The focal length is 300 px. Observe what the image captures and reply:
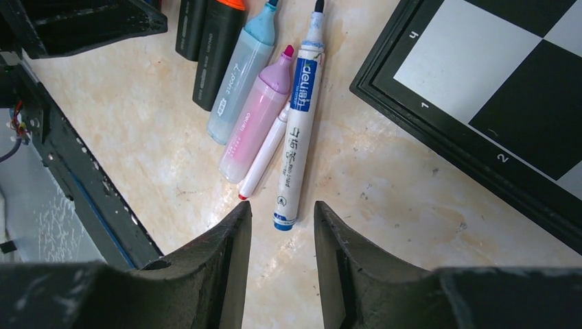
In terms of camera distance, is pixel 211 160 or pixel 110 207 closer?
pixel 211 160

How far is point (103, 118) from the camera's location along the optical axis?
0.34 m

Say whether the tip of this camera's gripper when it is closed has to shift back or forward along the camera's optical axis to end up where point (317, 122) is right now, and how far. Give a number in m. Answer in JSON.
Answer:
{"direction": "forward", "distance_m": 0.030}

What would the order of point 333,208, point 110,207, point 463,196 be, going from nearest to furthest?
point 463,196
point 333,208
point 110,207

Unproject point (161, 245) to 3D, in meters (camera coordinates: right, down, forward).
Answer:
(-0.141, 0.086, 0.320)

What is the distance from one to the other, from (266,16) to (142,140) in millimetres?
195

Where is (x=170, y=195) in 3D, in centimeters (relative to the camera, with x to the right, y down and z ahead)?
(-11.8, 2.8, 29.0)

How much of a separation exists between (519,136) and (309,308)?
17.2 cm

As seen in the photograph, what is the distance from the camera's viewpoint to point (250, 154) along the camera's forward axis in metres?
0.20

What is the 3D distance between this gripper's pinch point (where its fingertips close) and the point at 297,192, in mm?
39

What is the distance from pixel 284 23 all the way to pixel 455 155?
0.12 meters

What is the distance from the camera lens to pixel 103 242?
390 millimetres

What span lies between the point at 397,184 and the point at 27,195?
687 mm

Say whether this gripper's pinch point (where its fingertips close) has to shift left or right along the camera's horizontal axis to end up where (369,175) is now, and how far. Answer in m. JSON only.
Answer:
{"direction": "right", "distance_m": 0.048}

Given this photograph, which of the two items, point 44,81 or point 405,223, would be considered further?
point 44,81

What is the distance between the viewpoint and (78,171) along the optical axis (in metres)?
0.40

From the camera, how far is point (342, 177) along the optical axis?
0.18m

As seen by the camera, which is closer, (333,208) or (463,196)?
(463,196)

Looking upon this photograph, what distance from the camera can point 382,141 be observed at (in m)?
0.16

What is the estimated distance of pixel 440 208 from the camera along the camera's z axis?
0.491 ft

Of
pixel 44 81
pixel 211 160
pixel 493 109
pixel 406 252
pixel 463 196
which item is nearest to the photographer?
pixel 493 109

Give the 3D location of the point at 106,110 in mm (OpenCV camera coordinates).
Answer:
(-205, -63, 327)

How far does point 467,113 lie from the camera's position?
11.6 cm

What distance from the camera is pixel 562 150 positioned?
10.2 cm

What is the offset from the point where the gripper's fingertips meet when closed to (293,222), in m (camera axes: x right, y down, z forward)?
(0.005, 0.017, 0.048)

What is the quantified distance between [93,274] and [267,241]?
0.650 feet

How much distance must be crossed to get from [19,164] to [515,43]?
0.74m
